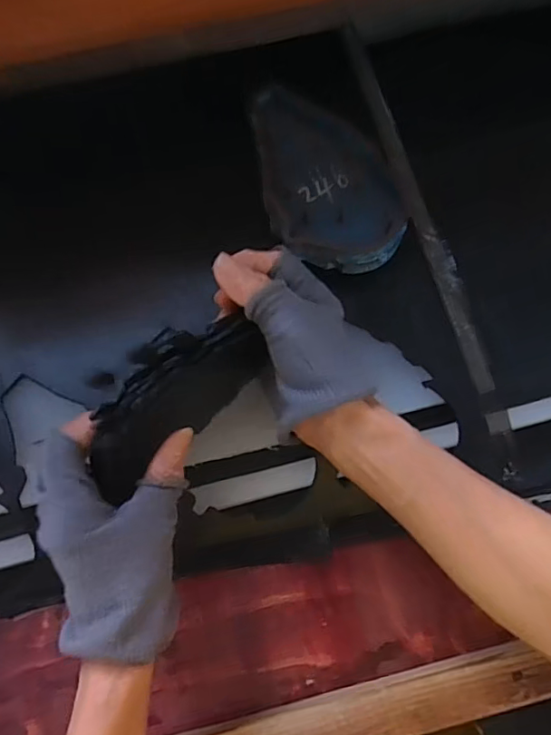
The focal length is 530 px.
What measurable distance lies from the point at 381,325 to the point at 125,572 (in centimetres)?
23.2

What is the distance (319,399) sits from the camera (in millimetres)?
285

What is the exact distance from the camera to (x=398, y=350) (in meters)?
0.372

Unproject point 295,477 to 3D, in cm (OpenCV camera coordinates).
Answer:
(1.4, 7.6, 36.3)

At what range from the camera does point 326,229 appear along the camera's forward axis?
0.375 m

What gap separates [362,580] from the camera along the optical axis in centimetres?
39.6

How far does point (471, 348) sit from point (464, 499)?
0.424ft

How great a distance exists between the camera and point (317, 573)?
39.5 cm

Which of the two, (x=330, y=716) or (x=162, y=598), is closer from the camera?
(x=162, y=598)

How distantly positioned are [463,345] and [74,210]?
0.314 m

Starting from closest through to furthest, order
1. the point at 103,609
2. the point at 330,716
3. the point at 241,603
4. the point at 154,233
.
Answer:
the point at 103,609
the point at 330,716
the point at 241,603
the point at 154,233

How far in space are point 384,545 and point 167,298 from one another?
268mm

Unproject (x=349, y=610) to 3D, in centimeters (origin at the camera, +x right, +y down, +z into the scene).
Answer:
(5.4, 17.8, 38.8)

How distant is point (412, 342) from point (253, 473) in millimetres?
145

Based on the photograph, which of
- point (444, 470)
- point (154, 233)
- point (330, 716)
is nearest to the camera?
point (444, 470)

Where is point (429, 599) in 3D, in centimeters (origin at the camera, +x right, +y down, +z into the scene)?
(11.5, 17.4, 39.6)

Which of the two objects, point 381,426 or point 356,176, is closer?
point 381,426

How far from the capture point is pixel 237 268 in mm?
286

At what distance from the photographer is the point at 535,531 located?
278mm

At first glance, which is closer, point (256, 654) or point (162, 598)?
point (162, 598)

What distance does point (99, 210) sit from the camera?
0.422 m

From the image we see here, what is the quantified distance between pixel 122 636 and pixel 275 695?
177 millimetres

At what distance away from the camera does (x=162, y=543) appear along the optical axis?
0.912 ft
